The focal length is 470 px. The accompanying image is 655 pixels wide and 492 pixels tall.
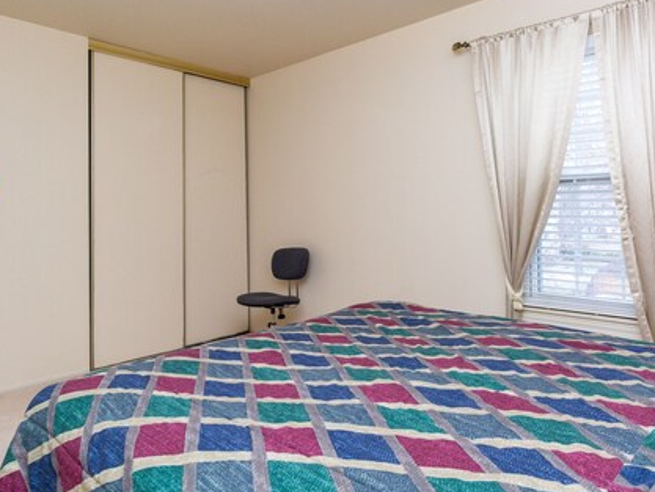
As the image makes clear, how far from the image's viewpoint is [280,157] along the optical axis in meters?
4.73

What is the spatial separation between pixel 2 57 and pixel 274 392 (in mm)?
3393

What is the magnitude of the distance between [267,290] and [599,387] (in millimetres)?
3678

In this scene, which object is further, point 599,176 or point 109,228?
point 109,228

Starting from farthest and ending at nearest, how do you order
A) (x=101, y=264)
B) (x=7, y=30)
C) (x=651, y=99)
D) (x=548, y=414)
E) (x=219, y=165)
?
(x=219, y=165), (x=101, y=264), (x=7, y=30), (x=651, y=99), (x=548, y=414)

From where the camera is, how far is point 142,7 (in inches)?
126

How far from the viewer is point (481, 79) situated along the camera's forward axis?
321cm

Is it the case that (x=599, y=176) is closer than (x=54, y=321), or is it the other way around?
(x=599, y=176)

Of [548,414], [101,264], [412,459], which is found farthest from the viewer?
[101,264]

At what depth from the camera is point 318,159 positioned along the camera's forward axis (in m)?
4.39

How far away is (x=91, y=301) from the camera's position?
3918 millimetres

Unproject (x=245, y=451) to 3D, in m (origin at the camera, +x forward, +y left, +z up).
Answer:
(1.17, 0.20, -0.49)

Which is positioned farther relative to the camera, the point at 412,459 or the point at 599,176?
the point at 599,176

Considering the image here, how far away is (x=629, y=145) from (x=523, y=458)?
2226 mm

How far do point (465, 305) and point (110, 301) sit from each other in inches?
114

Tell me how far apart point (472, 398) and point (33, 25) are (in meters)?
3.96

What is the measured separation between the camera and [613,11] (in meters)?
2.68

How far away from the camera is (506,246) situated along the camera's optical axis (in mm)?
3180

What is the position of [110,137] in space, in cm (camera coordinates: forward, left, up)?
(395, 187, 94)

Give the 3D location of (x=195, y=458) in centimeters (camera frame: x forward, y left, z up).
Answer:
(114, 31, -50)

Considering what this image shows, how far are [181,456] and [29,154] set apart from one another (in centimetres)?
328

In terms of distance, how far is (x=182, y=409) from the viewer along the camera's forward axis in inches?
55.0

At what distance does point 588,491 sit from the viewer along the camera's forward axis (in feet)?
3.35
